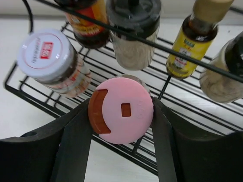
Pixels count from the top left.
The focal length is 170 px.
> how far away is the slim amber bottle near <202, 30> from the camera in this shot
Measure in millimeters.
Maybe 168 mm.
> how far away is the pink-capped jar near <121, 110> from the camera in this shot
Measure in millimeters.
Maybe 121 mm.
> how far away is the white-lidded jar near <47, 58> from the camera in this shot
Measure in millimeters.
Maybe 189 mm.
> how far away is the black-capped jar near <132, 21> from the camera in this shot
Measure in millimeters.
Maybe 183 mm.
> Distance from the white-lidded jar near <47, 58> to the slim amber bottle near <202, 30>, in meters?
roughly 0.165 m
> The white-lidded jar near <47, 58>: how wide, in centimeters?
5.8 cm or so.
